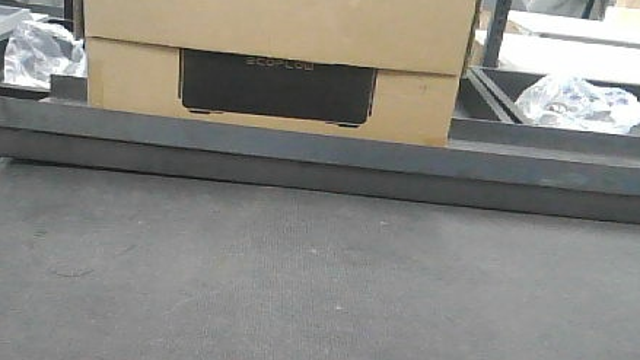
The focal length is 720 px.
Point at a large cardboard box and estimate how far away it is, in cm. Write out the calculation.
Pixel: (320, 37)
Endpoints: (84, 9), (467, 48)
Span in pixels = √((467 - 84)² + (48 - 9)²) = 385 px
Real span ≈ 46.3 cm
Distance = focal length · real span / span in pixels = 720 · 46.3 / 385 = 86.6 cm
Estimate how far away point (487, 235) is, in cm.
87.9
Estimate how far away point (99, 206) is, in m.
0.845
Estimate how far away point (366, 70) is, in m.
0.903
